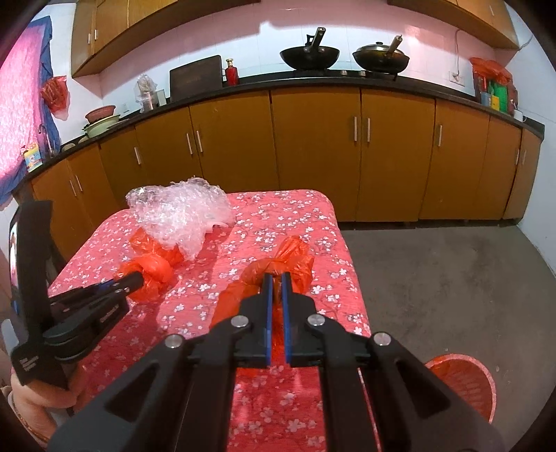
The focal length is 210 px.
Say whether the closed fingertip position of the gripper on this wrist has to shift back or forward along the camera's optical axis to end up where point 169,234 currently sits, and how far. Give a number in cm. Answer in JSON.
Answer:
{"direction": "forward", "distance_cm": 7.2}

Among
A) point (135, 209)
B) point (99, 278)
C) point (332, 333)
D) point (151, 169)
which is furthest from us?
point (151, 169)

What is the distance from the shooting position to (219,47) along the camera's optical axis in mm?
1043

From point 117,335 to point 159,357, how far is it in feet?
0.69

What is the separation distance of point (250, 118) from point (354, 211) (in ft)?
2.20

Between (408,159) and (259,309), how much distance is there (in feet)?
3.37

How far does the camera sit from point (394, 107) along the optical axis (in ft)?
2.33

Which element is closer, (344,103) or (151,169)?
(344,103)

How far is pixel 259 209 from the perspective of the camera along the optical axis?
37.4 cm

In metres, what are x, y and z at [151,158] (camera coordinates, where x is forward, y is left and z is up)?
(0.980, 0.682, 0.374)

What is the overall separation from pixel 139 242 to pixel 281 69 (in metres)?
1.39

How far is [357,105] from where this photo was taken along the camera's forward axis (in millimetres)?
739

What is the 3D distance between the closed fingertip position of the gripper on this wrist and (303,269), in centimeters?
2.4

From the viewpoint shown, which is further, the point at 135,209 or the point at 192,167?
the point at 192,167

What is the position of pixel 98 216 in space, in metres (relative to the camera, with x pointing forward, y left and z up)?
(1.020, 1.144, 0.066)

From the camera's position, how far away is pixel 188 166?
38.86 inches

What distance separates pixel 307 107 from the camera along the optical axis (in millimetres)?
778

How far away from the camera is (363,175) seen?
91.3 centimetres

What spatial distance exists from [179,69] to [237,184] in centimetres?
106.5

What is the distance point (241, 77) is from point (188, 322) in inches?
58.24

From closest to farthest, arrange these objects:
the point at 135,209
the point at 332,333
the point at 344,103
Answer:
the point at 332,333
the point at 135,209
the point at 344,103

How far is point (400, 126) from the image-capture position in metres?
0.75

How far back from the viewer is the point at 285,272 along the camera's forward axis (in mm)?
119

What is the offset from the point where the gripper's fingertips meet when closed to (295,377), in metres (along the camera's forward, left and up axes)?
(0.014, -0.014, -0.087)

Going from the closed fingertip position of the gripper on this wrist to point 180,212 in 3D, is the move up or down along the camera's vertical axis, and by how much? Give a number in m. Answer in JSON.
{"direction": "up", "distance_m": 0.052}

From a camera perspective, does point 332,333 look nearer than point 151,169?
Yes

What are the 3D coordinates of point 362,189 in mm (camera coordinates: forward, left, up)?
(956, -413, 179)
